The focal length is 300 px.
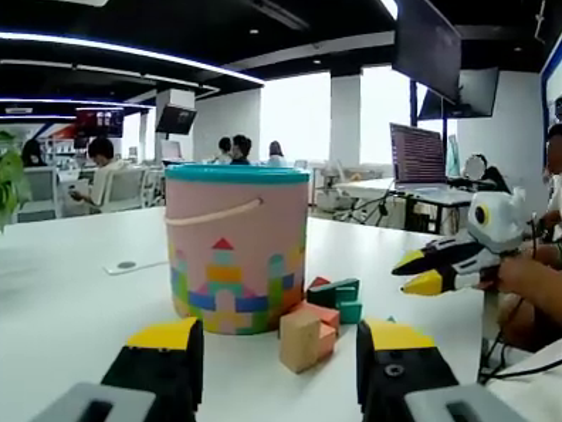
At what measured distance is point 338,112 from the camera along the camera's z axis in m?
4.90

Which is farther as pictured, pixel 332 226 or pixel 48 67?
pixel 48 67

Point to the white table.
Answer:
(12, 330)

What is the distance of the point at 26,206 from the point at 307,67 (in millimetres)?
4960

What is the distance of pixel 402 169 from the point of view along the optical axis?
3.316ft

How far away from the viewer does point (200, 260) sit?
33.7 centimetres

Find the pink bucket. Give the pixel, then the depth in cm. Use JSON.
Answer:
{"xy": [237, 249], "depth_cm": 33.1}

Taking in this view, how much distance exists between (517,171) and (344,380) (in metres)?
4.51

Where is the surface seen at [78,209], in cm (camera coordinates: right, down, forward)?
(-197.1, 1.6, 243.2)

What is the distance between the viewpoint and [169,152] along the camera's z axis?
3.49m

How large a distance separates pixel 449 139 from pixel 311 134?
13.056ft

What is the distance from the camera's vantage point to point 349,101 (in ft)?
15.61

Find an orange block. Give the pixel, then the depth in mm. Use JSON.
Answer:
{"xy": [325, 334], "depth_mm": 307}

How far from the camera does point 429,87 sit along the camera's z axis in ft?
3.19

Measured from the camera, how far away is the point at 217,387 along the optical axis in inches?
10.06

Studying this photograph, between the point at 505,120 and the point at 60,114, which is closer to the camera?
the point at 505,120

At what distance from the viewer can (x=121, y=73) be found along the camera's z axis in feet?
15.27

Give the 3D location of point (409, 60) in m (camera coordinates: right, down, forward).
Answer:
(0.433, -0.492, 0.835)

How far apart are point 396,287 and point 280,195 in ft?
1.00

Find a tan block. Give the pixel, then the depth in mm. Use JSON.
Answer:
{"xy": [298, 341], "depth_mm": 278}

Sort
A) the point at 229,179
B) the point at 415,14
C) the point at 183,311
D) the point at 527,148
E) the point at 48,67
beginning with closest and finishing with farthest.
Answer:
the point at 229,179
the point at 183,311
the point at 415,14
the point at 527,148
the point at 48,67
